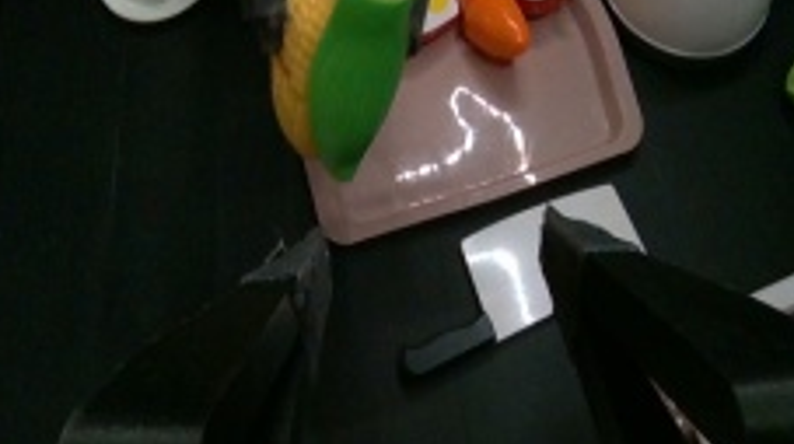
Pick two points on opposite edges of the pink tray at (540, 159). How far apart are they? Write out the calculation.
Physical span ≈ 21.0 cm
Edges: (314, 202), (620, 49)
Span in the image = √((620 - 314)² + (202 - 49)²) = 342 px
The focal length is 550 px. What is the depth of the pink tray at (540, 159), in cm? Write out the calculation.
Depth = focal length · physical span / span in the image = 550 · 21.0 / 342 = 33.8 cm
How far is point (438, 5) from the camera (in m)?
0.362
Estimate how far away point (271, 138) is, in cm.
35.7
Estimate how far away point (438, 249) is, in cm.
32.3
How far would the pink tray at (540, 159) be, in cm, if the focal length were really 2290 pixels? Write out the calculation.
Depth = focal length · physical span / span in the image = 2290 · 21.0 / 342 = 140.6 cm
